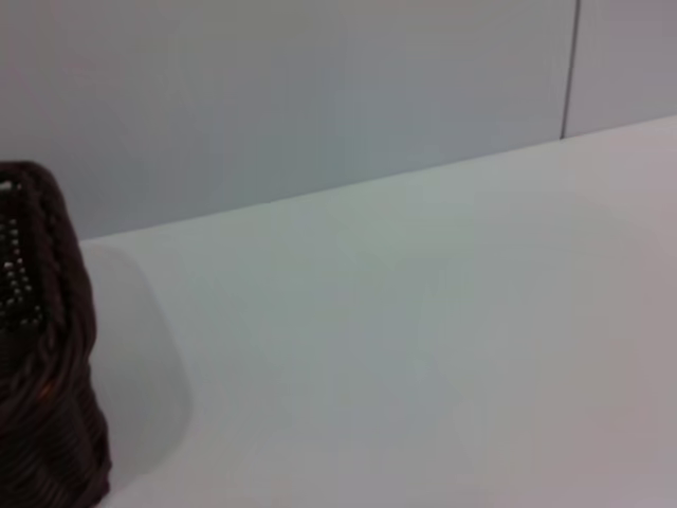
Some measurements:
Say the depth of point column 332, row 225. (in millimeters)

roughly 443 millimeters

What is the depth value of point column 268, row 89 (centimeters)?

roughly 41.8 centimeters

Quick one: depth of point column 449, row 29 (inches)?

roughly 16.8 inches

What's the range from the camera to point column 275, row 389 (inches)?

roughly 13.4 inches

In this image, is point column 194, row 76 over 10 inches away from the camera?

yes

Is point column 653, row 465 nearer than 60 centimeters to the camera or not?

yes

